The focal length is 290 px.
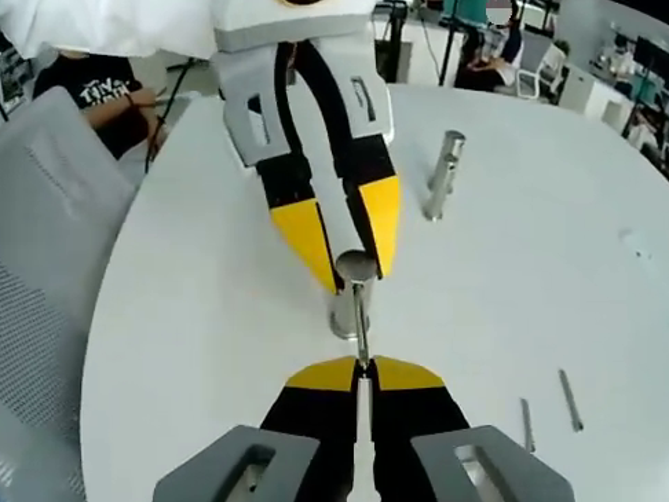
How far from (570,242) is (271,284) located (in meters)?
0.295

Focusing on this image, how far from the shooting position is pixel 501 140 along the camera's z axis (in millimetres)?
367

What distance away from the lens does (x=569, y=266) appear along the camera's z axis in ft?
0.704

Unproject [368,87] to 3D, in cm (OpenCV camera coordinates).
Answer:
(1.6, -8.1, 12.9)

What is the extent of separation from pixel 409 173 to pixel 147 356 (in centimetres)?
29.1

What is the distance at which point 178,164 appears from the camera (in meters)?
0.305

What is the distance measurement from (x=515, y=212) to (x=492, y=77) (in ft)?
6.957

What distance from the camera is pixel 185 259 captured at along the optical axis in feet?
0.708

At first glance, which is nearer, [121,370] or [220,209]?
[121,370]

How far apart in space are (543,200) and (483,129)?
171mm

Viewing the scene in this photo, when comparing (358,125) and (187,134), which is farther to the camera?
(187,134)

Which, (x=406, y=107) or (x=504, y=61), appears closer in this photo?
(x=406, y=107)

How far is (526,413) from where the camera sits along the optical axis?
0.452 feet

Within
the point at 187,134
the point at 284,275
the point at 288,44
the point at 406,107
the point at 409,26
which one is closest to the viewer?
the point at 288,44

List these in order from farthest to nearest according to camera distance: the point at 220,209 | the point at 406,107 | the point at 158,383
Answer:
the point at 406,107 > the point at 220,209 > the point at 158,383

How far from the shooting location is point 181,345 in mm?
170

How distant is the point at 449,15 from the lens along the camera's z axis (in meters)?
1.256

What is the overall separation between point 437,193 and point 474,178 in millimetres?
96

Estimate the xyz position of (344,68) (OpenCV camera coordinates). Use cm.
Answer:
(0.4, -9.1, 12.6)

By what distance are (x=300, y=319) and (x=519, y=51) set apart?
2370mm

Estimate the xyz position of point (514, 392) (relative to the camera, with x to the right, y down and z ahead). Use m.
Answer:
(0.115, 0.096, 0.148)

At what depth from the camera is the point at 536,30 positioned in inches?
115.62

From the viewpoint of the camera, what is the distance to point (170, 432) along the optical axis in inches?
5.14
